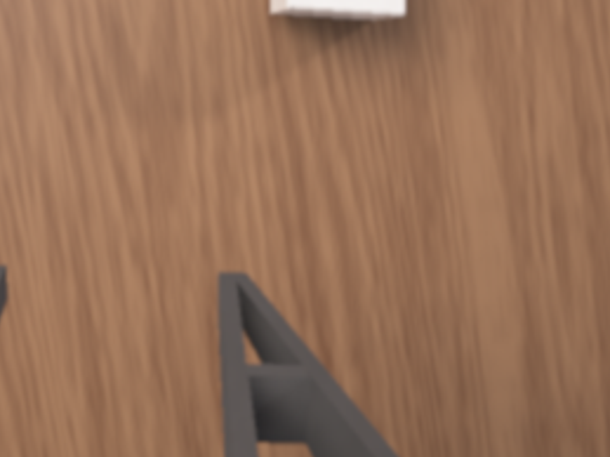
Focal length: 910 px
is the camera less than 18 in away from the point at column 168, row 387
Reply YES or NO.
YES.

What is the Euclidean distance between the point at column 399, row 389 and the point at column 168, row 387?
2.5 in.

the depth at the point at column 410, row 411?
10.4 in.

